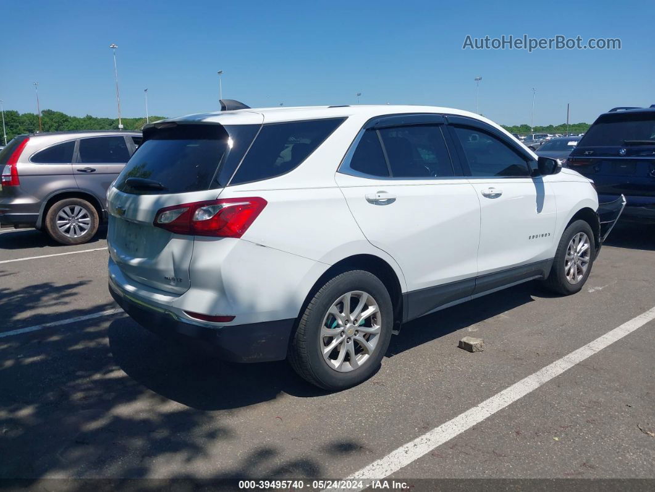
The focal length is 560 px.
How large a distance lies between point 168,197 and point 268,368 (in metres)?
1.54

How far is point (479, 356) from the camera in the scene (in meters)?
4.34

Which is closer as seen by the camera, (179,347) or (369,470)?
(369,470)

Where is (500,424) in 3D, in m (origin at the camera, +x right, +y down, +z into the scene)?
(1.02, 1.05, 3.32)

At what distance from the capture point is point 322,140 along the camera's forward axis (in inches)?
145

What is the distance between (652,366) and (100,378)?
3.98 meters

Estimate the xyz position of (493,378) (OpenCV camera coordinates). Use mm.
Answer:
(1163, 927, 3945)

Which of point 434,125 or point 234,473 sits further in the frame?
point 434,125

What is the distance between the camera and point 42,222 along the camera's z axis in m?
8.68

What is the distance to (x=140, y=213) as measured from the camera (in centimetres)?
355

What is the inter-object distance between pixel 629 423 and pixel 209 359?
9.42ft

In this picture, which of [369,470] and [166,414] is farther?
[166,414]

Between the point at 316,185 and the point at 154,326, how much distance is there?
135 centimetres

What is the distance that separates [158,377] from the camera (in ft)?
13.1

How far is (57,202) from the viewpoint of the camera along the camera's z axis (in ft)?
29.0

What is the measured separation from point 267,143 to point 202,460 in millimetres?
1851

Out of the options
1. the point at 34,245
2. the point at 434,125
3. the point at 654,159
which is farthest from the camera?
the point at 34,245

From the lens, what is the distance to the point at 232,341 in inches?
127

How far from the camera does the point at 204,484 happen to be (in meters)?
2.81

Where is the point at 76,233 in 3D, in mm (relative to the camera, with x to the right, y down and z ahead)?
(-4008, -208, 9000)

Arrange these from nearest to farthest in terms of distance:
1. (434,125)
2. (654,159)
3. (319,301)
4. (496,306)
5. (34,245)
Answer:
(319,301) → (434,125) → (496,306) → (654,159) → (34,245)

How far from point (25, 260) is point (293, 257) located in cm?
597

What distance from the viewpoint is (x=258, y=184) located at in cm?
330
